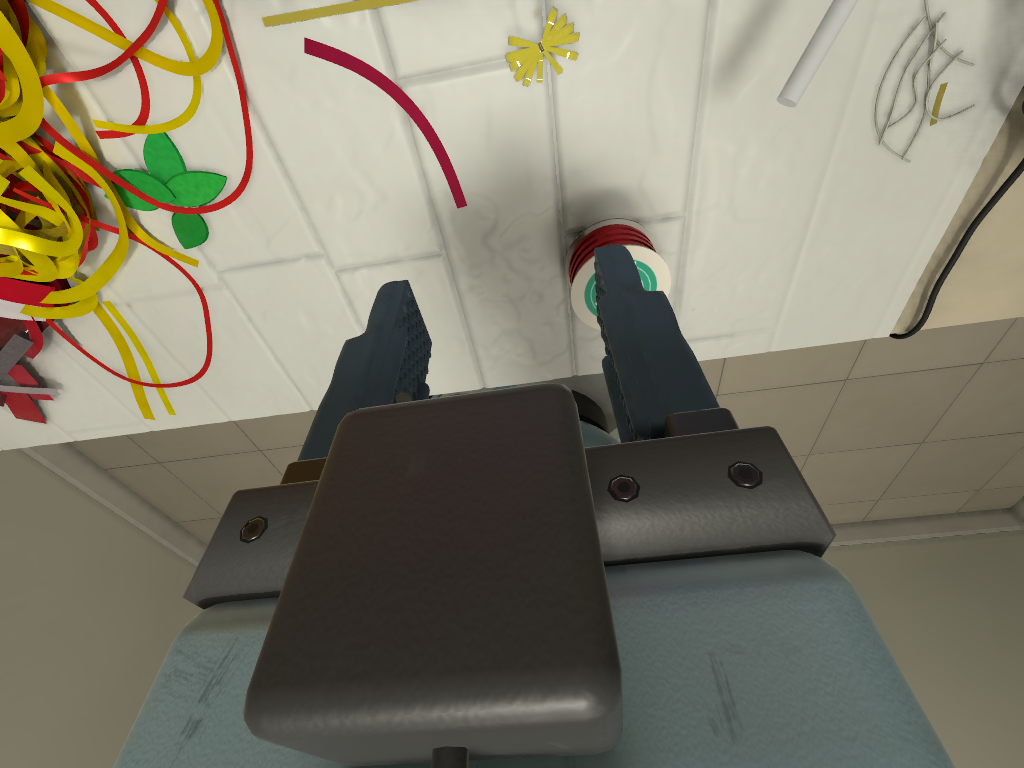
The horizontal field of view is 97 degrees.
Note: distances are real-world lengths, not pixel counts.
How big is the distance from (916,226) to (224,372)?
0.51 metres

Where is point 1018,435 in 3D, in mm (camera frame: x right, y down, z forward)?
(1871, 190, 1661)

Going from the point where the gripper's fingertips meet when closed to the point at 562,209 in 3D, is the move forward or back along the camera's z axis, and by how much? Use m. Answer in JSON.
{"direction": "forward", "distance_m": 0.124}

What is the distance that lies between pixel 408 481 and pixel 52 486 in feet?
7.12

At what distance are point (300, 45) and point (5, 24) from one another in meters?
0.12

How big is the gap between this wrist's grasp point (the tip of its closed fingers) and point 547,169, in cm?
14.3

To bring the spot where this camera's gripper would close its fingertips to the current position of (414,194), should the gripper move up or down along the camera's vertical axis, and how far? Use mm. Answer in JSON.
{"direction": "up", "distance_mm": 84}

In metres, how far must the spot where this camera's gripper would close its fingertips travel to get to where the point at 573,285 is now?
0.13

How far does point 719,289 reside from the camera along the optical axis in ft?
1.05

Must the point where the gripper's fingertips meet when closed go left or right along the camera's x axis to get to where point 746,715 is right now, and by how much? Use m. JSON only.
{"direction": "right", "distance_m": 0.026}

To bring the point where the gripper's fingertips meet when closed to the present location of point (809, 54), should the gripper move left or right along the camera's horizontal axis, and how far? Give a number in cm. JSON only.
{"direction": "right", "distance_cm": 10.2}

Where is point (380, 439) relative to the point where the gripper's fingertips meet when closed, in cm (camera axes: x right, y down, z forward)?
(-1.4, 3.6, -10.1)

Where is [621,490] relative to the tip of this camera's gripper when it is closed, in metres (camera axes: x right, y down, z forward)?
(0.018, 0.046, -0.088)

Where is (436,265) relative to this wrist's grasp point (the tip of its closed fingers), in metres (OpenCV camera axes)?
(-0.049, -0.050, 0.146)

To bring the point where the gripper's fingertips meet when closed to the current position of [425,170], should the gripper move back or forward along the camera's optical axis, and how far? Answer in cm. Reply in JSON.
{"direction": "forward", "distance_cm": 10.5}

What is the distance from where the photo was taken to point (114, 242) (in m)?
0.29

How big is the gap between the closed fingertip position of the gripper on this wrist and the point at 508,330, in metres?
0.19

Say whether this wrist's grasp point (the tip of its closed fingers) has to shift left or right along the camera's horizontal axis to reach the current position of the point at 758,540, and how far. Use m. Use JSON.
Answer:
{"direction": "right", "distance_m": 0.035}

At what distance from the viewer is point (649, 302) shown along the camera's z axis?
116 millimetres

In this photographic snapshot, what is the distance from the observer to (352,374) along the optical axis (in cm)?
11.6
